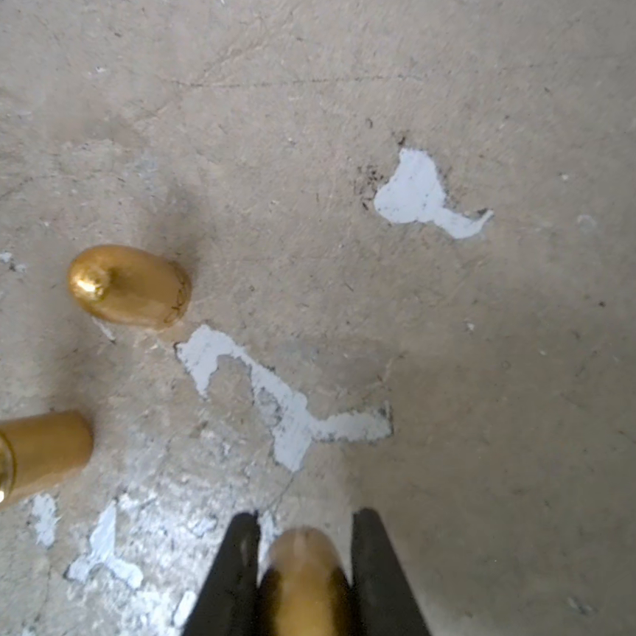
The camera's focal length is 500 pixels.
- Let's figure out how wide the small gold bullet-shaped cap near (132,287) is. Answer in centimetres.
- To grasp the small gold bullet-shaped cap near (132,287), the gripper must open about 1.8 cm.
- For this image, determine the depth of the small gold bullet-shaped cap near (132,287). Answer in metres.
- The range from the camera to the small gold bullet-shaped cap near (132,287) is 0.117 m.
